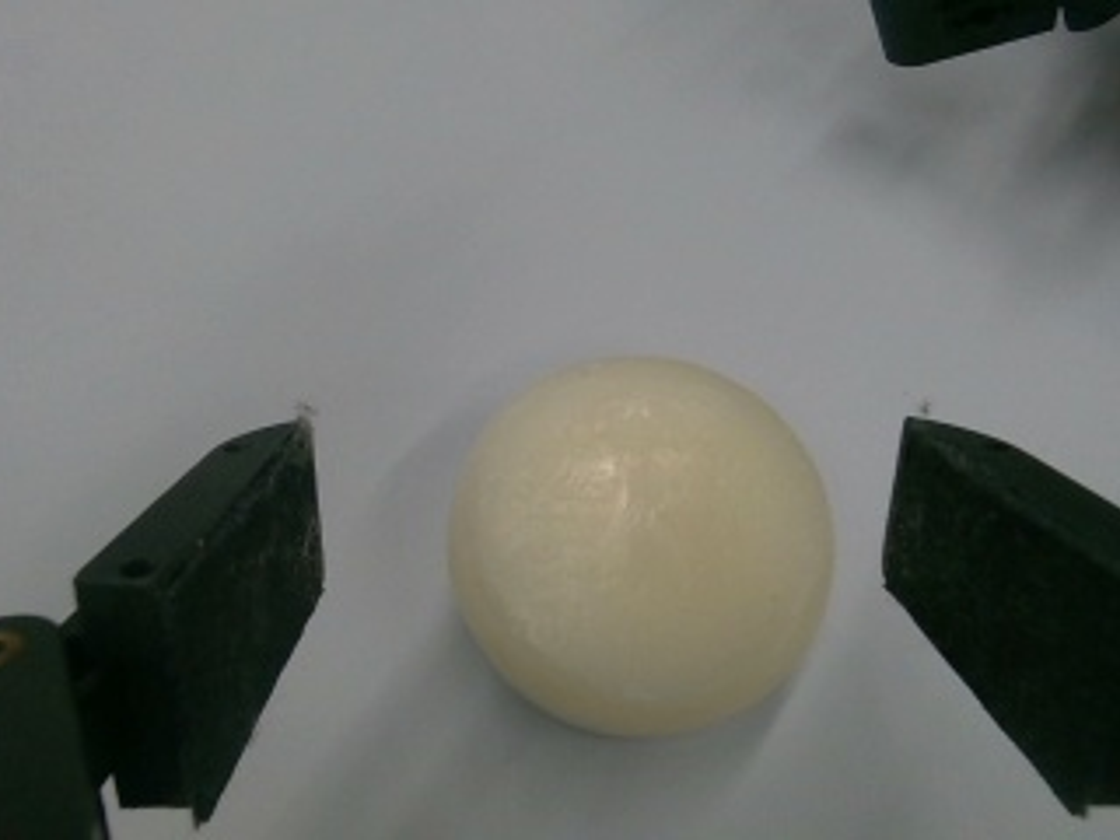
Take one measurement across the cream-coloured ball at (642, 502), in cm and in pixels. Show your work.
Physical span ≈ 6.5 cm
Endpoints: (642, 358), (642, 733)
Apparent span = 733 - 358 = 375 px
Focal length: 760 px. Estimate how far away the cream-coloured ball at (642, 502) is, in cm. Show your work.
Distance from the camera = focal length × physical span / apparent span = 760 × 6.5 / 375 = 13.2 cm
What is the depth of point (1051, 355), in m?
0.179
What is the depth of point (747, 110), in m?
0.221
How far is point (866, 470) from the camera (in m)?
0.165
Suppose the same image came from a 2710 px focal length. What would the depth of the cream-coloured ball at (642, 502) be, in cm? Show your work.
Distance from the camera = focal length × physical span / apparent span = 2710 × 6.5 / 375 = 47.0 cm
